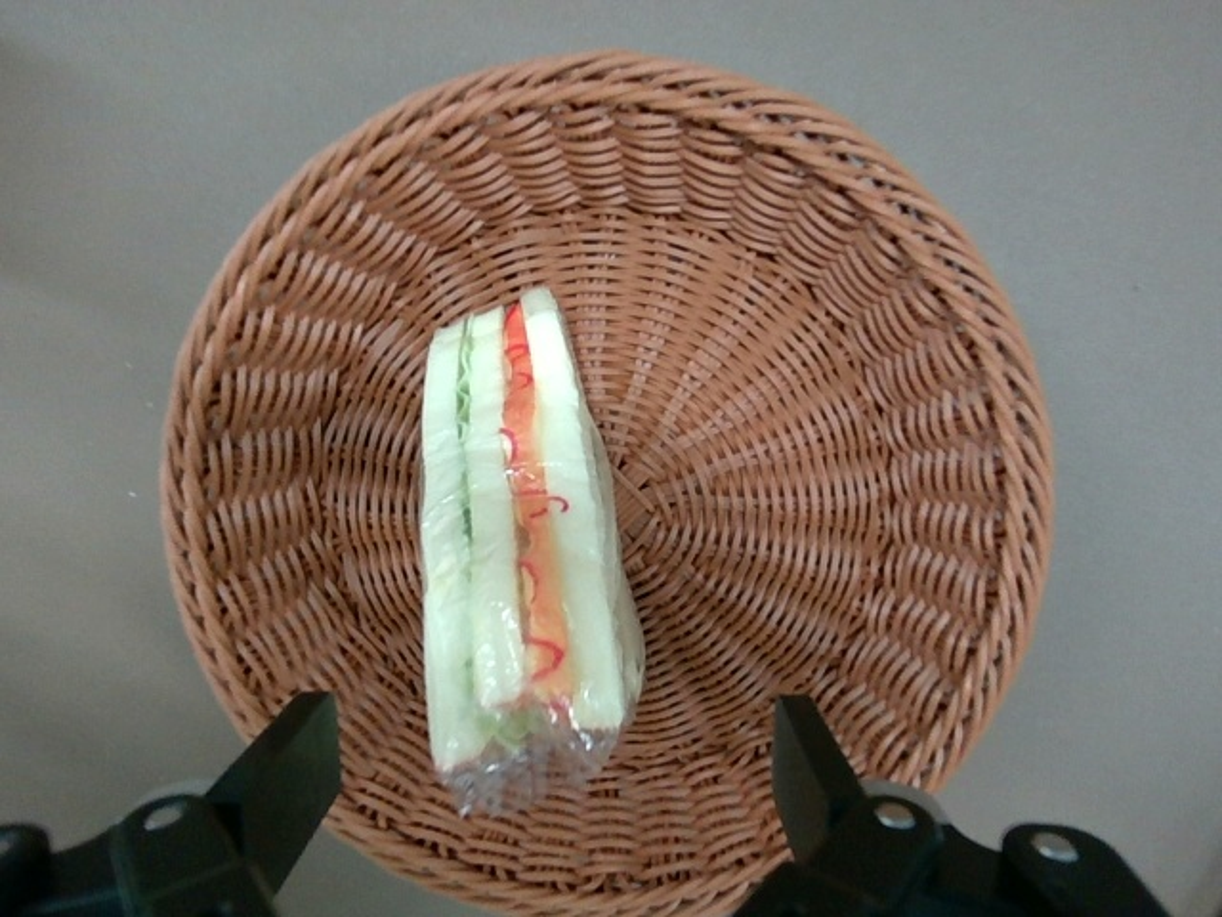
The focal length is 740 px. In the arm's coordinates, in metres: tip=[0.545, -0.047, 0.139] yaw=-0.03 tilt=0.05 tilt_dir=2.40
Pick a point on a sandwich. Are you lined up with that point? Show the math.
Sandwich: at (520, 556)
Going straight down, the gripper lands at: (568, 675)
Offset right in the image ≈ -0.015 m
Offset up in the image ≈ 0.025 m
Image right, in the arm's axes = (cos(yaw), sin(yaw)) = (cos(-0.03), sin(-0.03)) = (1.000, -0.030)
Image up, in the arm's axes = (-sin(yaw), cos(yaw)) = (0.030, 1.000)
Move = offset right × image right + offset up × image up = -0.015 × (1.000, -0.030) + 0.025 × (0.030, 1.000) = (-0.014, 0.025) m
Goal = tip + move = (0.545, -0.047) + (-0.014, 0.025) = (0.531, -0.022) m
Length of the move = √((-0.014)² + 0.025²) = 0.029 m
Lined up (within 0.02 m)? 0.029 ≥ 0.02, so no
